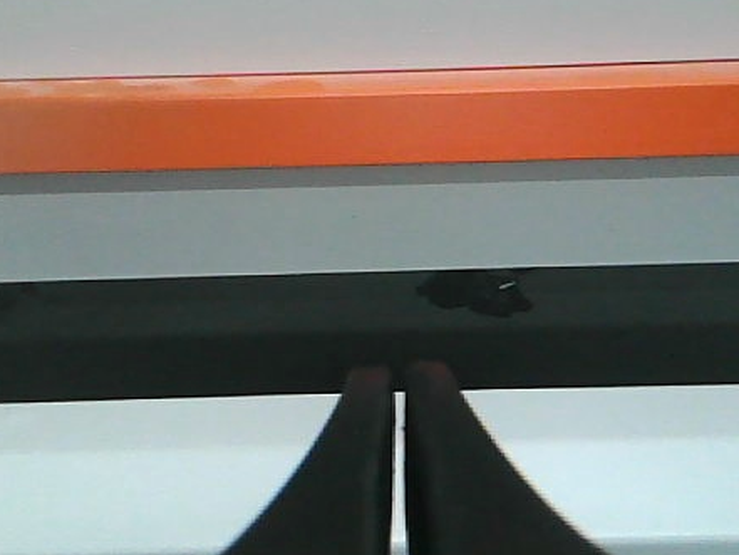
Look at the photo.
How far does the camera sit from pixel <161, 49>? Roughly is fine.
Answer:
Roughly 0.23 m.
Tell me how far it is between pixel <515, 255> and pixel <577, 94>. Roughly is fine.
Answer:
Roughly 0.05 m.
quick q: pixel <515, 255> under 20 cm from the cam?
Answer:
No.
